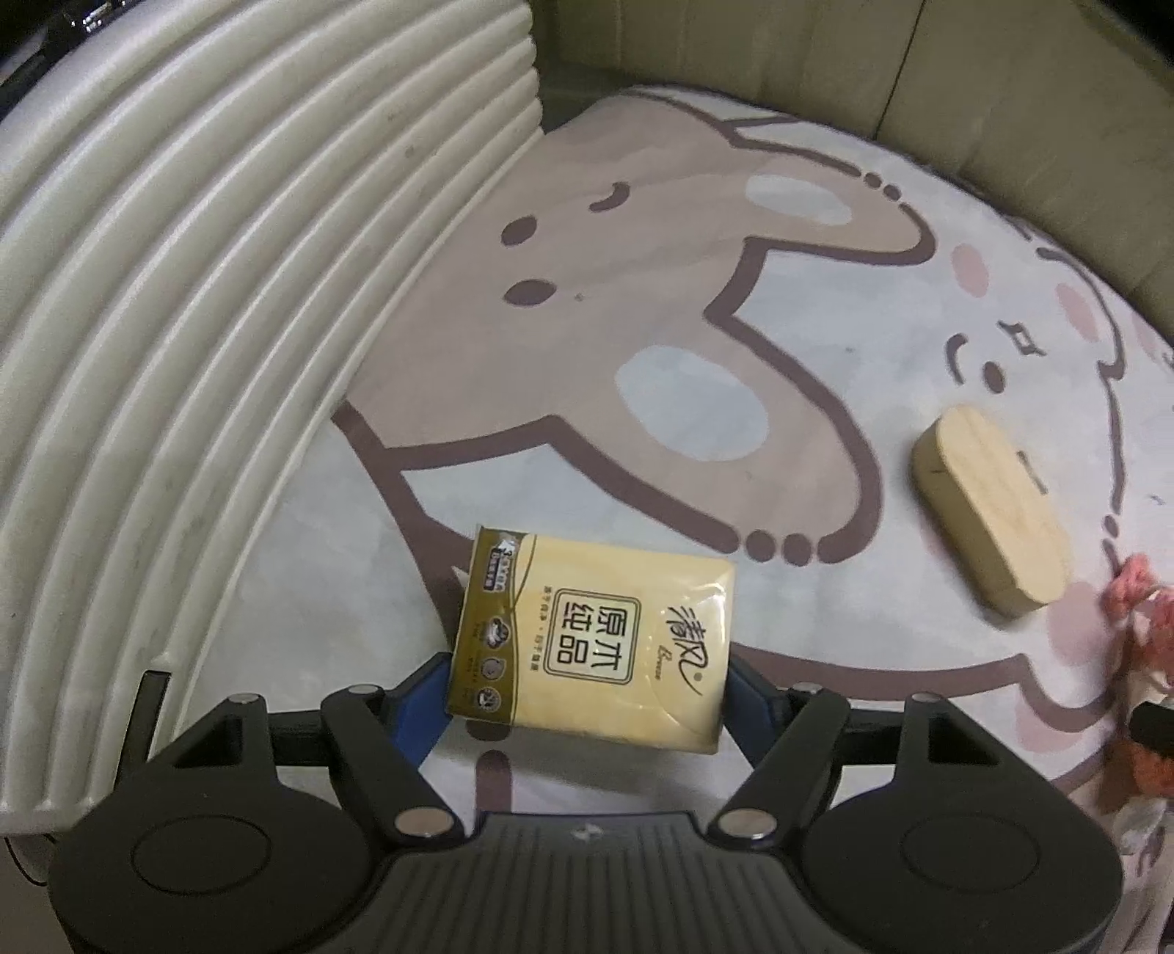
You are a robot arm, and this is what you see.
Prompt: For this image, determine the depth of the wood block. (Unit: cm) Roughly is fine.
Response: Approximately 17 cm

Prompt: Width of the yellow tissue pack please. (Unit: cm) Roughly is fine.
Response: Approximately 5 cm

Prompt: What would a ruler say the yellow tissue pack is, lengthwise? (Unit: cm) Roughly is fine.
Response: Approximately 7 cm

